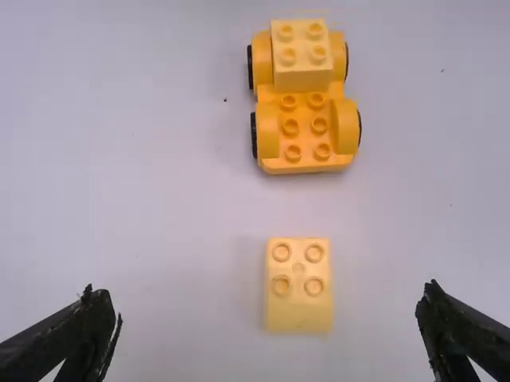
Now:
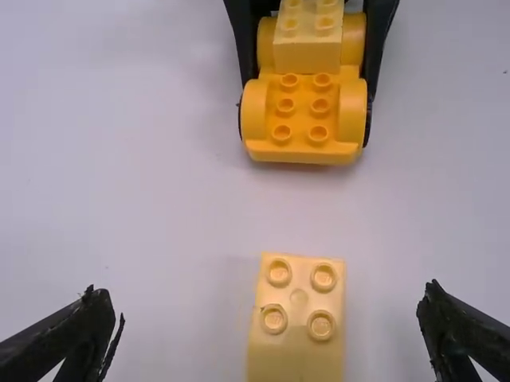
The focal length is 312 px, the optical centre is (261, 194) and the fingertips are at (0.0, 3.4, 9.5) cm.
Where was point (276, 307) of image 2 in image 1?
[283, 277]
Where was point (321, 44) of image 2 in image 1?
[317, 71]
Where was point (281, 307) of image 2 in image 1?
[286, 277]
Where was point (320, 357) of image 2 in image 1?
[315, 309]
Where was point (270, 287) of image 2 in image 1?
[276, 262]
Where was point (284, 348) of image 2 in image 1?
[290, 306]
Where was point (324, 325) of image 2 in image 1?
[317, 286]
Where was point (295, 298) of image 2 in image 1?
[295, 269]
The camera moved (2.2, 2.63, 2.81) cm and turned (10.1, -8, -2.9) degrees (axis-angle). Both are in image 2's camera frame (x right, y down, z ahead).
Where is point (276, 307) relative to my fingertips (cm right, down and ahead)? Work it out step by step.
In image 1: (283, 277)
Lens distortion: small
Without the rotation = (283, 277) rotated by (-10.1, 8, 2.9) degrees = (325, 344)
Shift in x = 325 − 276 = 49 px
Pixels from centre = 325 − 261 = 64 px
Depth = (focal length × move right − pixels from centre × move ahead) / shift = (312 × 2.2 − 64 × 2.81) / 49 = (686.4 − 179.84) / 49 = 506.56 / 49 = 10.3 cm
Right of the camera = (x − centre x) × depth / focal length = (276 − 261) × 10.3 / 312 = 0.5 cm
Down from the camera = (y − centre y) × depth / focal length = (307 − 194) × 10.3 / 312 = 3.7 cm
Offset = (right, down, depth) − fingertips = (0.5, 3.7, 10.3) − (0.0, 3.4, 9.5) = (0.5, 0.3, 0.8) cm
Between the fingers? maybe
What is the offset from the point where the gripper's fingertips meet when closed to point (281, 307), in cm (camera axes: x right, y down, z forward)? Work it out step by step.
In image 1: (286, 277)
Lens distortion: small
Without the rotation = (286, 277) rotated by (-10.1, 8, 2.9) degrees = (328, 345)
Shift in x = 328 − 281 = 47 px
Pixels from centre = 328 − 261 = 67 px
Depth = (focal length × move right − pixels from centre × move ahead) / shift = (312 × 2.2 − 67 × 2.81) / 47 = (686.4 − 188.27) / 47 = 498.13 / 47 = 10.6 cm
Right of the camera = (x − centre x) × depth / focal length = (281 − 261) × 10.6 / 312 = 0.7 cm
Down from the camera = (y − centre y) × depth / focal length = (307 − 194) × 10.6 / 312 = 3.8 cm
Offset = (right, down, depth) − fingertips = (0.7, 3.8, 10.6) − (0.0, 3.4, 9.5) = (0.7, 0.4, 1.1) cm
Between the fingers? maybe
